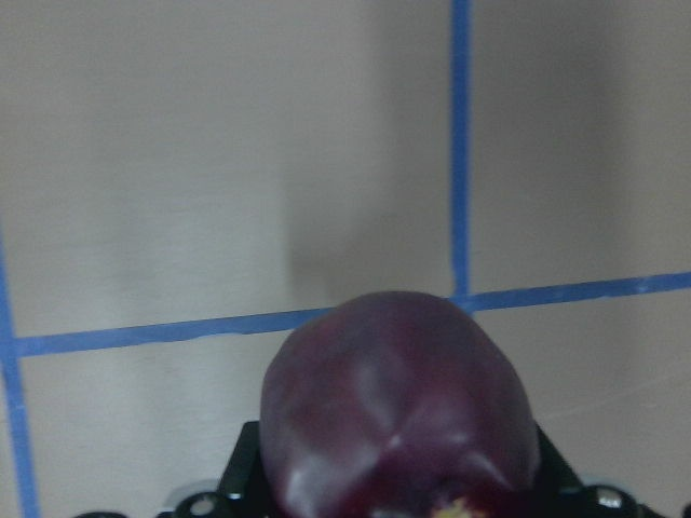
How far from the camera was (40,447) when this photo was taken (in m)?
0.269

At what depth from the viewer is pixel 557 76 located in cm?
26.2

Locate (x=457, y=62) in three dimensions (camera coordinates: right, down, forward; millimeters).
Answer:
(56, -102, 257)

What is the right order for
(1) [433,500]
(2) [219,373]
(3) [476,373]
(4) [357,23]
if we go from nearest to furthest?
(1) [433,500]
(3) [476,373]
(4) [357,23]
(2) [219,373]

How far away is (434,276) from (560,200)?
8.0 centimetres

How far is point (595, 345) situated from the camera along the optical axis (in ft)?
0.941

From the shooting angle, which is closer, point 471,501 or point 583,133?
point 471,501

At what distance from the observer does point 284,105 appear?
25.3 cm

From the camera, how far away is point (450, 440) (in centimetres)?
11.9

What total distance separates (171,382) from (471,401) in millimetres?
194

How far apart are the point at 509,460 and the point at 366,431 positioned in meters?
0.035

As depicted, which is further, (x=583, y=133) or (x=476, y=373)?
(x=583, y=133)

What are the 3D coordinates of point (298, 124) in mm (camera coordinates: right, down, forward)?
(-25, -69, 255)

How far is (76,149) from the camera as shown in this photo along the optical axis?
247 mm

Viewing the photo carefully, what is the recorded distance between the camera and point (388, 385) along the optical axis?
0.126 m

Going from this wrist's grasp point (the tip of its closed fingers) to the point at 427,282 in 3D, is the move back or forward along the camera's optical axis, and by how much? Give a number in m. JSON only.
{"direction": "forward", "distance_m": 0.113}

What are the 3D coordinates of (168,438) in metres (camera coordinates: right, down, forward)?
(-0.098, 0.097, 0.274)

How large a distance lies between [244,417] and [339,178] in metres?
0.140

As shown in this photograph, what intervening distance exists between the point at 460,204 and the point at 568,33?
0.339ft

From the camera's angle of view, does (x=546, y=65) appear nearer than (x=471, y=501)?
No

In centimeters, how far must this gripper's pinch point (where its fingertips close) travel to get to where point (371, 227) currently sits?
13.0

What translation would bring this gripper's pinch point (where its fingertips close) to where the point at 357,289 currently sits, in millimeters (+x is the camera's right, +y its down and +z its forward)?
(-7, -42, 110)

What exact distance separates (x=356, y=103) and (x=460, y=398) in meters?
0.176

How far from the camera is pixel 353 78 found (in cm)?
25.3

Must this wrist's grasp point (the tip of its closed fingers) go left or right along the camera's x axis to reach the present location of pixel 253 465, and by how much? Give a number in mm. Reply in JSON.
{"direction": "left", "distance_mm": 36}

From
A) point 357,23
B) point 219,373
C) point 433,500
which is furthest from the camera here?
point 219,373

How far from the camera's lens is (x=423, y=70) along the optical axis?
0.839 ft
